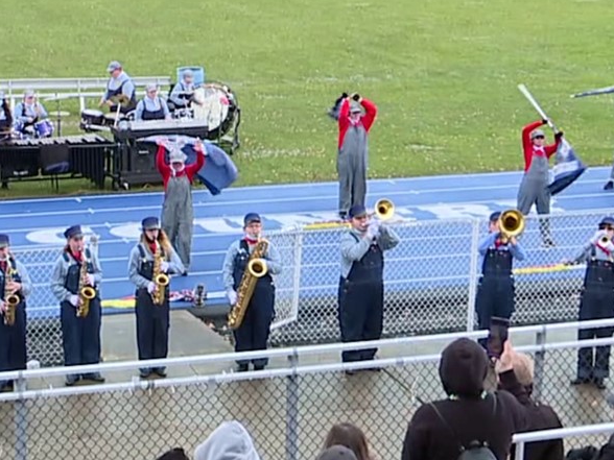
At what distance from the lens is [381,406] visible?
34.3ft

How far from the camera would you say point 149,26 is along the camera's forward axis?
37.0m

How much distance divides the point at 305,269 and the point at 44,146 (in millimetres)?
6209

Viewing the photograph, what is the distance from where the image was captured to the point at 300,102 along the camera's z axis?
26366 mm

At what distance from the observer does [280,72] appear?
30.2 m

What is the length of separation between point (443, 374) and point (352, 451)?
520mm

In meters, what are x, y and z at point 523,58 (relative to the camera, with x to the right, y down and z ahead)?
(5.53, -4.39, 32.93)

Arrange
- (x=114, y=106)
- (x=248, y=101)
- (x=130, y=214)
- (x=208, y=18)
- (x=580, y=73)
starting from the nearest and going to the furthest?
(x=130, y=214) < (x=114, y=106) < (x=248, y=101) < (x=580, y=73) < (x=208, y=18)

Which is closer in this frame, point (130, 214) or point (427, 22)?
point (130, 214)

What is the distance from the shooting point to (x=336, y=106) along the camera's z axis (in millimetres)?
17071

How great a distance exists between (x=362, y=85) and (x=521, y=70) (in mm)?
4589

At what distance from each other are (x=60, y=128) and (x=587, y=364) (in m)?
14.5

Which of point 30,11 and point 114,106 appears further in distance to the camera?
point 30,11

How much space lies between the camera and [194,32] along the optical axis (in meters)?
35.9

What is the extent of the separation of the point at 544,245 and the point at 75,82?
1376cm

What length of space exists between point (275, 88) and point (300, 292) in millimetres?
15279

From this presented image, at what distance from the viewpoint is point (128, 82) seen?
73.2 ft

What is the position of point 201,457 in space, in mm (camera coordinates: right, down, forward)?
(-435, 936, 5163)

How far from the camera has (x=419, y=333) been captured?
12.7m

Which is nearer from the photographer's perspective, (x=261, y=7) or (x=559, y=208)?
(x=559, y=208)

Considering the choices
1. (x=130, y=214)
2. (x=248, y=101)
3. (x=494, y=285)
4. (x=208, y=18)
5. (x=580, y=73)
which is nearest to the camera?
(x=494, y=285)

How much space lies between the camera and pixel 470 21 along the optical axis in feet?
130

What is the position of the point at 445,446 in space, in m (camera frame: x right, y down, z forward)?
(0.57, 0.90, 5.30)
